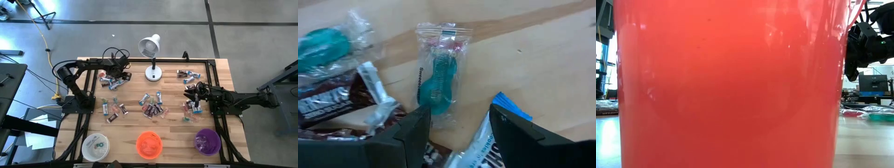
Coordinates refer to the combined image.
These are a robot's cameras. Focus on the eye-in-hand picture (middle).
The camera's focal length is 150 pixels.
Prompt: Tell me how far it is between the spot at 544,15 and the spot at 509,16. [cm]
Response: 2.7 cm

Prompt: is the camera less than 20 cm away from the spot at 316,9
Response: yes

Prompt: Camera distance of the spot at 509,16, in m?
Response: It's roughly 0.113 m from the lens.

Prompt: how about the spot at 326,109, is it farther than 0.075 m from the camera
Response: yes

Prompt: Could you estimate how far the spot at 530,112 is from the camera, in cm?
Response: Roughly 12.3 cm from the viewpoint.

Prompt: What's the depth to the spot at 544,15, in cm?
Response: Maybe 11.4 cm.

